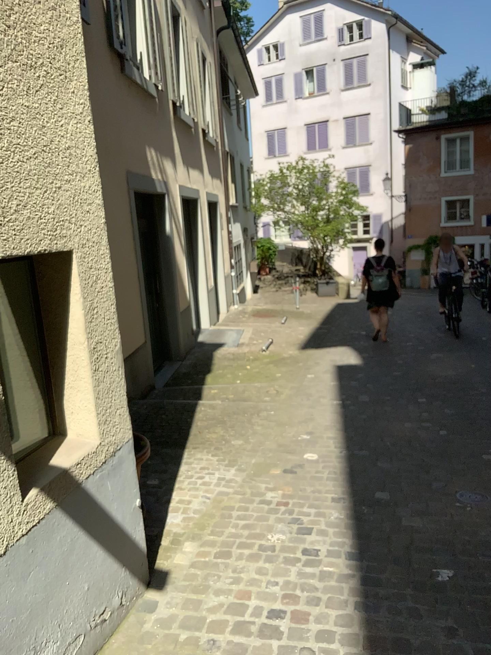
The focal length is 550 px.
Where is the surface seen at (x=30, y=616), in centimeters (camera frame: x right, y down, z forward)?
(-67, 91, 170)

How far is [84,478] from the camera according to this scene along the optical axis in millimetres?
2012

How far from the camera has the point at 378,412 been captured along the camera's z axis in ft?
16.3

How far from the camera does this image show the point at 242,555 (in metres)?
2.69

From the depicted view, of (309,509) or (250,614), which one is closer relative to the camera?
(250,614)

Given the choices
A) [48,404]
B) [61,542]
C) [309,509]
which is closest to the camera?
[61,542]

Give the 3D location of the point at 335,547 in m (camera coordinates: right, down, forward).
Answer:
(0.44, 1.10, 2.72)

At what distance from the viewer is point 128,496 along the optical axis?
2.34m

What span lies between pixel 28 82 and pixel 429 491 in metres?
2.98

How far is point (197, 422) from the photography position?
4.97m

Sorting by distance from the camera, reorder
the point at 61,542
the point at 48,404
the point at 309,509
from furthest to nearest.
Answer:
the point at 309,509 > the point at 48,404 > the point at 61,542

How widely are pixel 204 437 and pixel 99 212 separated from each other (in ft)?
9.09

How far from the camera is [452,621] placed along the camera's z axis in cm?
215

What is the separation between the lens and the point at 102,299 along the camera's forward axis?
217 centimetres

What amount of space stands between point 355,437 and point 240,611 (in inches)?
89.4

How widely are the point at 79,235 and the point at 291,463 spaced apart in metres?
2.46

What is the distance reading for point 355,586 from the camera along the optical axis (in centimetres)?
240

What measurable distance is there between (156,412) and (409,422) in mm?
2213

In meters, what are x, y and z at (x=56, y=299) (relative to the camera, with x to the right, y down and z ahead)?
(-0.71, -0.10, 2.04)

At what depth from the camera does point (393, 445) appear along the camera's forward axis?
4105mm

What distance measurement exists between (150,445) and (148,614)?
1.88 meters

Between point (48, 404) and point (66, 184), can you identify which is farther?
point (48, 404)
